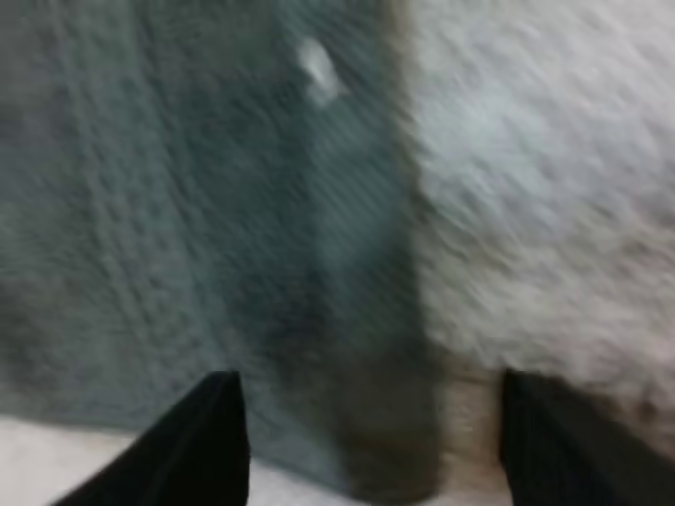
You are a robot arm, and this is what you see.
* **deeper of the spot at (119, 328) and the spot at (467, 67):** the spot at (119, 328)
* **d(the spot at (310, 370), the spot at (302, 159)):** 4 cm
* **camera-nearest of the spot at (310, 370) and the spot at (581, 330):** the spot at (581, 330)
